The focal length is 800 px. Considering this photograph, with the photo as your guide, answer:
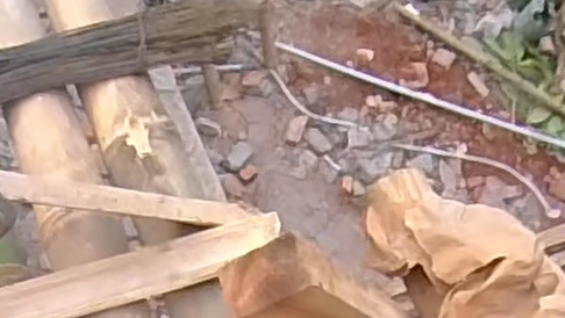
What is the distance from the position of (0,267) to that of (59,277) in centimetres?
5.0

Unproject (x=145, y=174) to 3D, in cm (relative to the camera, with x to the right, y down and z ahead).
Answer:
(-10.4, 1.2, 60.6)

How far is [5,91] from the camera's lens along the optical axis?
0.612m

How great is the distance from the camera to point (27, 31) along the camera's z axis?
0.658 meters

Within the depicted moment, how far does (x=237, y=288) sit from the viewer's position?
18.53 inches

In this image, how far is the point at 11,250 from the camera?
0.563 metres

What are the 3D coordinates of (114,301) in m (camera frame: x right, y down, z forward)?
(-0.114, 0.096, 0.532)

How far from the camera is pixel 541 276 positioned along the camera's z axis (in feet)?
2.096

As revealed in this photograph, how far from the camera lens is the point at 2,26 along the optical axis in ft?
2.148

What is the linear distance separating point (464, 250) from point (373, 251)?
0.099 meters

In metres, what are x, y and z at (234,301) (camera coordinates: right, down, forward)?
(-0.029, 0.084, 0.470)

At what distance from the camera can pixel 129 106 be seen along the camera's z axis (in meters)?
0.626

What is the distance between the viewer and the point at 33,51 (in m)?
0.629

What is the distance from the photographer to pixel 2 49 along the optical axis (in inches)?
25.05

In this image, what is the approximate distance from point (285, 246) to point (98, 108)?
24.5cm

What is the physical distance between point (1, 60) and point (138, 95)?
11.3 centimetres

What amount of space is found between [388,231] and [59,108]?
0.307 m
